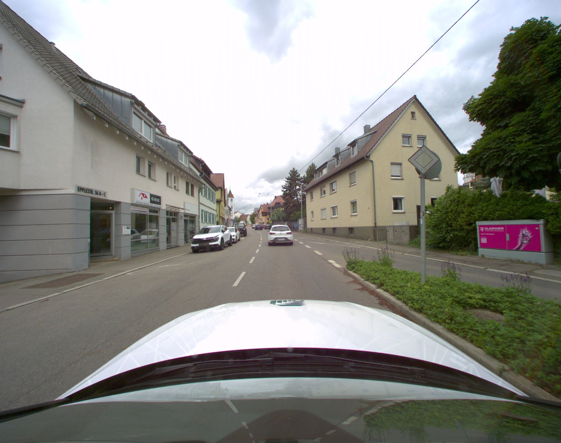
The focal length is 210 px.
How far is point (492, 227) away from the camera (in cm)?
851

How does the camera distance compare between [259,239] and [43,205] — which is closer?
[43,205]

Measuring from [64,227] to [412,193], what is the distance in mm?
21927

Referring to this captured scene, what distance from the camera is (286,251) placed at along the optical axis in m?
11.1

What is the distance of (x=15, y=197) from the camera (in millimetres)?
7862

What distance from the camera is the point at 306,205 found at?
4060cm

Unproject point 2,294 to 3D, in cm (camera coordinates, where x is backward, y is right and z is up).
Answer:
(-542, -729, -190)

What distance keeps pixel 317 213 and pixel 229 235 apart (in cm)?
1638

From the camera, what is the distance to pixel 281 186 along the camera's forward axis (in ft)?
137

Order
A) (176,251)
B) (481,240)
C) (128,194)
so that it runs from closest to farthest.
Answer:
1. (481,240)
2. (128,194)
3. (176,251)

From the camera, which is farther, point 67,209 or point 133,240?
point 133,240

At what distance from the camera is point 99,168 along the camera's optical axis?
906 centimetres

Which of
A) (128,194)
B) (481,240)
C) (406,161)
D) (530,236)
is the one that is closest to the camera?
(406,161)

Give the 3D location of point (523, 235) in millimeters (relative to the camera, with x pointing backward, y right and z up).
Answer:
(-7632, 8694, -532)

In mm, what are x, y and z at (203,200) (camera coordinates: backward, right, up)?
(-23572, -9105, 2230)

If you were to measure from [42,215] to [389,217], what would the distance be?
20.2 m

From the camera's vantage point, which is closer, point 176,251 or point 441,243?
point 441,243

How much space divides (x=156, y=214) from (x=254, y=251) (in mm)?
7209

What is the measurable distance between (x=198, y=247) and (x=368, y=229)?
13.3 m

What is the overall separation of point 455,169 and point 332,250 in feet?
23.9

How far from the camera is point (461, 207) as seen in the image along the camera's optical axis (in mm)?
10109

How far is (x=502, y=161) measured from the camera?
8131 mm

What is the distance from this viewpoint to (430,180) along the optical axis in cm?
1848
